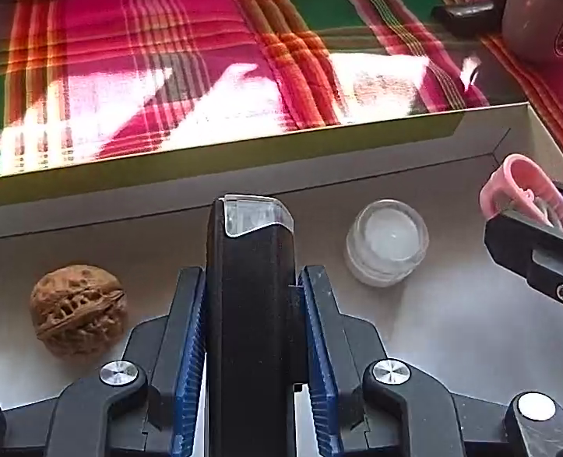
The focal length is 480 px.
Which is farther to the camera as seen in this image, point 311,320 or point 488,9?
point 488,9

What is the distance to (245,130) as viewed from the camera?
196 millimetres

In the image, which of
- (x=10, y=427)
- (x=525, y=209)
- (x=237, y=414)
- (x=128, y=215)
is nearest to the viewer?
(x=10, y=427)

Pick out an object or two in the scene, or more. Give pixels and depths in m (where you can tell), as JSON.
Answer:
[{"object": "small black stick", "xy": [466, 17], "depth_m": 0.262}, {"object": "walnut", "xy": [78, 309], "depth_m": 0.124}, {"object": "clear lens", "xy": [258, 217]}, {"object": "small clear jar", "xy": [388, 241]}]

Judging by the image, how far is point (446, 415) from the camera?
71 mm

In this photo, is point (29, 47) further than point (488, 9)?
No

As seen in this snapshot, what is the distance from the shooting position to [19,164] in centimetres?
16.9

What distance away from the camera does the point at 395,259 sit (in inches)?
6.12

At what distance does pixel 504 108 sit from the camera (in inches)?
6.98

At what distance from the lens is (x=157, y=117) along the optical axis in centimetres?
19.3

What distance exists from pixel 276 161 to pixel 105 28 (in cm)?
12.9

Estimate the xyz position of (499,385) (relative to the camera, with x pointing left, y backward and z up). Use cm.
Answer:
(-8.0, -15.7, -6.0)

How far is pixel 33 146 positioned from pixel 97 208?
5.2cm

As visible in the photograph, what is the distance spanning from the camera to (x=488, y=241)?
147mm

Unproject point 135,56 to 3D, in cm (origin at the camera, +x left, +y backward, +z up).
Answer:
(6.8, -20.6, 7.9)

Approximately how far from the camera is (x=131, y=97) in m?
0.196

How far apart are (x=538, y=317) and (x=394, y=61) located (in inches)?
5.62

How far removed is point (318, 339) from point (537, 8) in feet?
0.771
